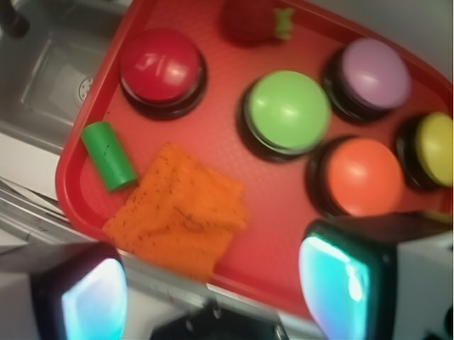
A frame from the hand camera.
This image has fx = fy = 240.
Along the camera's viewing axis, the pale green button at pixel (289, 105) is 20.3 centimetres out.
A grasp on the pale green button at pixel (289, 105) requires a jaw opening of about 7.4 centimetres.
